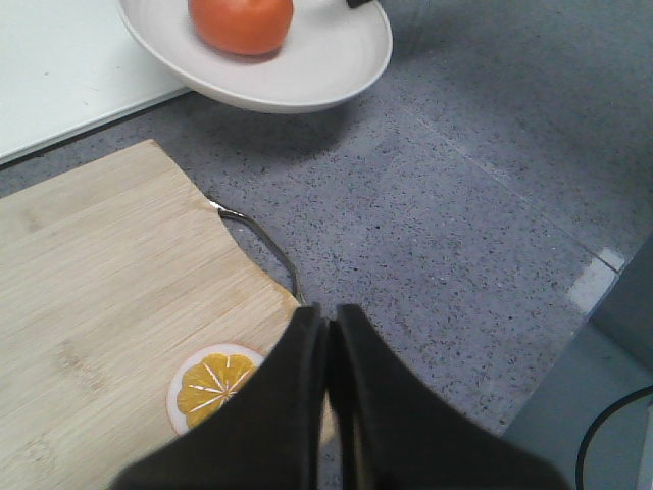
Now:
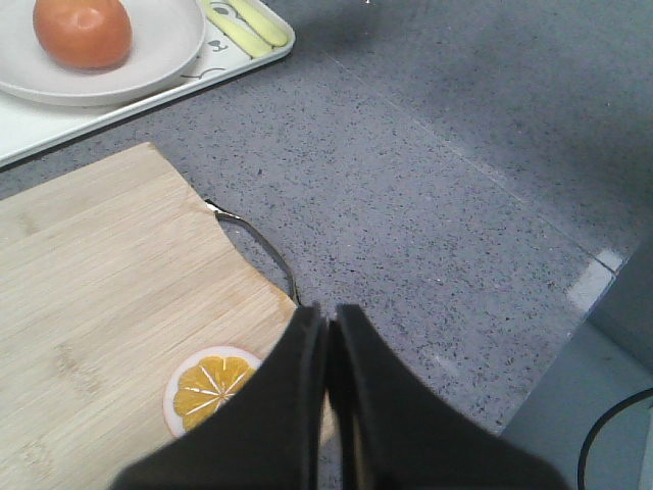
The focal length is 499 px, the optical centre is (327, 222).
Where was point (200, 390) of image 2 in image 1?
[204, 388]
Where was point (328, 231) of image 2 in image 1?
[331, 229]
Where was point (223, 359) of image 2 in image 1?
[227, 357]
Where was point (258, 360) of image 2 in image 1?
[261, 358]
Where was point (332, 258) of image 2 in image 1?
[335, 257]
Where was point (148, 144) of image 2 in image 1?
[151, 141]
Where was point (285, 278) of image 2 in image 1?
[288, 276]
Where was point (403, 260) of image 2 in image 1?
[406, 259]
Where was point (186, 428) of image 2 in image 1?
[189, 425]
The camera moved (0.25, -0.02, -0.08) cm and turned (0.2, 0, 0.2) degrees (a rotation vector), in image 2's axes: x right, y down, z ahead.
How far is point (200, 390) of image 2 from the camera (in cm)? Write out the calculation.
Match in image 1: (204, 388)
Lens distortion: small
Corrected for the turn = (204, 388) rotated by (-0.2, 0, -0.2) degrees = (204, 390)
Parallax in x = 204 - 200 = 4 px, too small to triangulate
Depth ~ 26.6 cm
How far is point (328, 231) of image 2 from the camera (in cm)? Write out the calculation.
Match in image 1: (331, 229)
Lens distortion: small
Corrected for the turn = (331, 229) rotated by (-0.2, 0, -0.2) degrees = (331, 231)
Parallax in x = 331 - 328 = 3 px, too small to triangulate
Depth ~ 36.9 cm
